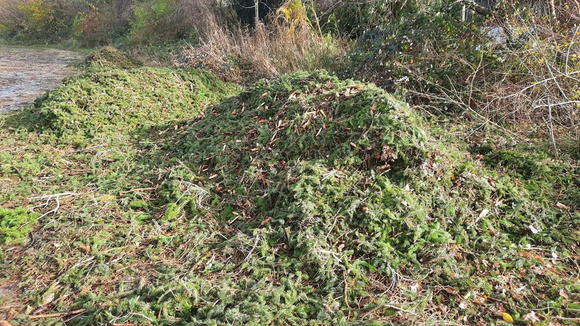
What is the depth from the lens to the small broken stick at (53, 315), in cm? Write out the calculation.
Edge pixels: (28, 318), (85, 311)
Actual size across the line of sight ≈ 32.7 cm
Size in the image = √((85 - 28)² + (318 - 311)²) = 57 px
Focal length ≈ 350 px
Distance from the camera = focal length × actual size / size in the image = 350 × 32.7 / 57 = 200.8 cm
